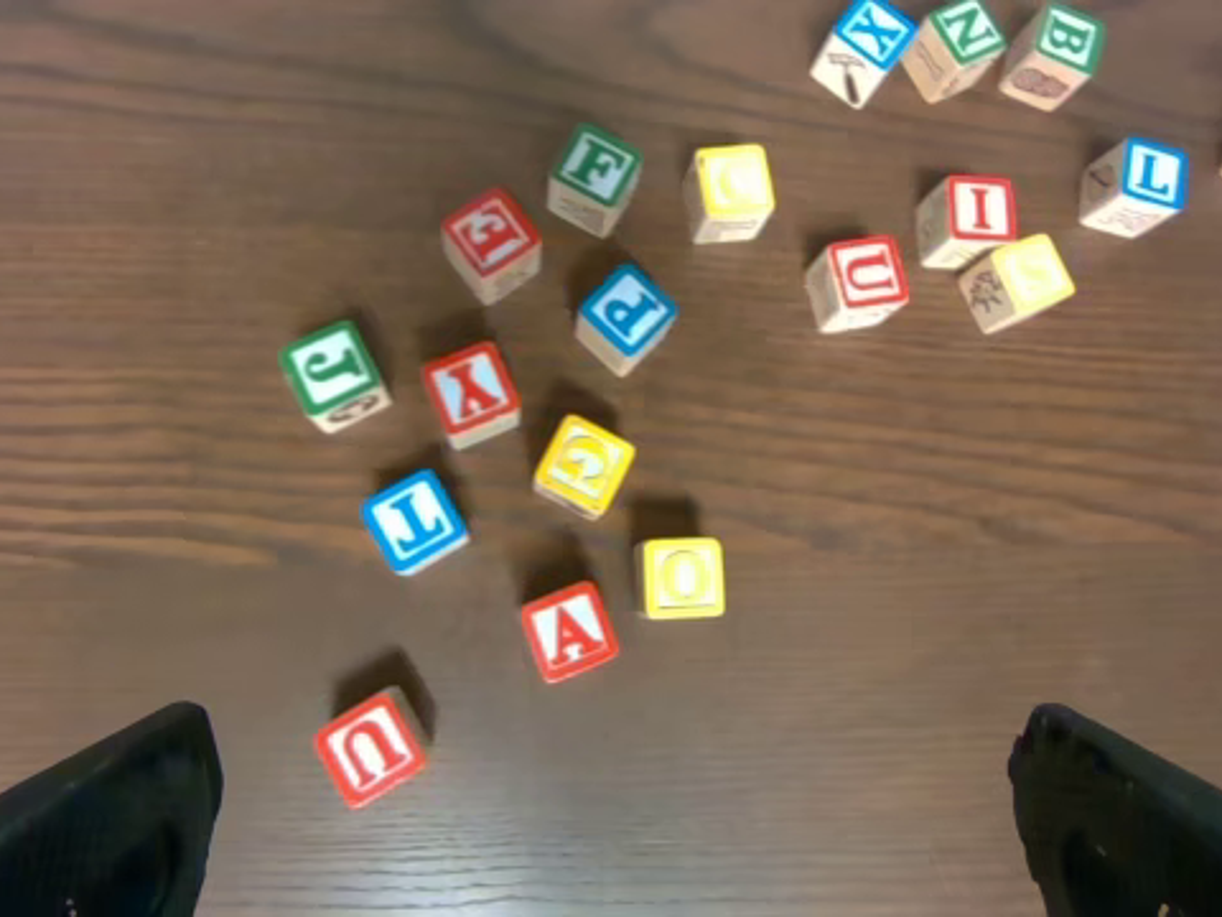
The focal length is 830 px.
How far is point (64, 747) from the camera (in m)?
0.31
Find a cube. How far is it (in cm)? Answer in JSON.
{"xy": [568, 632], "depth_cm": 30.9}
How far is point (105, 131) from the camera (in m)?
0.35
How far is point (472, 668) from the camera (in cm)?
33.2
